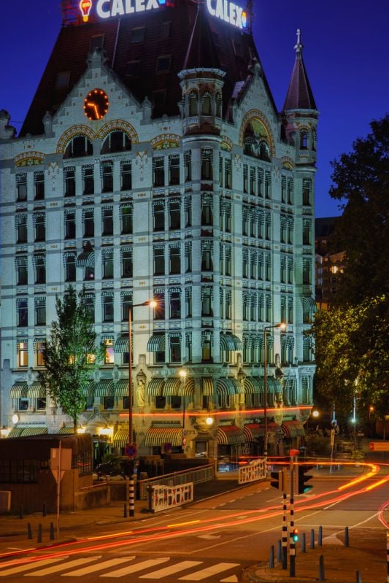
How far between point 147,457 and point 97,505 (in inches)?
719

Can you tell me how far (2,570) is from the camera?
31387 mm

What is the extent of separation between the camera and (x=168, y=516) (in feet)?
158

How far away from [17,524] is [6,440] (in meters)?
5.30

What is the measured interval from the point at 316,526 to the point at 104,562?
12.0 meters

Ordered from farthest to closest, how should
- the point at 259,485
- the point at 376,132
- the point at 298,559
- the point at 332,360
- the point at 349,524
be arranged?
the point at 332,360 → the point at 259,485 → the point at 376,132 → the point at 349,524 → the point at 298,559

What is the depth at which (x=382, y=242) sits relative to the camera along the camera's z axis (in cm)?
4484

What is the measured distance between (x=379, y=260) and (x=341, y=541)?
11.3 meters

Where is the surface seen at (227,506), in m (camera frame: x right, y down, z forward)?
(1.49, 9.72, 52.44)

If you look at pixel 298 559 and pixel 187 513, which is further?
pixel 187 513

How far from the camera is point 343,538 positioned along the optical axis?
38.3 meters

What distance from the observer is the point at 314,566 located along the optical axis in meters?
30.7

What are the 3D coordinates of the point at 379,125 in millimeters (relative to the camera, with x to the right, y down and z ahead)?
(8475, -7605, 52788)

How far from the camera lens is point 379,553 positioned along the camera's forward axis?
33.8 meters

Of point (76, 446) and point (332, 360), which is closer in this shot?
point (76, 446)

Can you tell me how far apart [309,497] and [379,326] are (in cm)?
1214

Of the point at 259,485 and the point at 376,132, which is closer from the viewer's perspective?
the point at 376,132

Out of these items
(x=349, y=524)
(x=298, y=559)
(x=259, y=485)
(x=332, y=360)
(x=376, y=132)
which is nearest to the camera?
(x=298, y=559)

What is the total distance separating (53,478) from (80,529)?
557 centimetres

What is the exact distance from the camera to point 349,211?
47877 millimetres

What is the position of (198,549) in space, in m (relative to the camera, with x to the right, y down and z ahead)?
(0.12, 8.08, 36.32)

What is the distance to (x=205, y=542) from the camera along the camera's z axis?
38.2 meters

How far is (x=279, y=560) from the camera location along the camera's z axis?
3164 cm
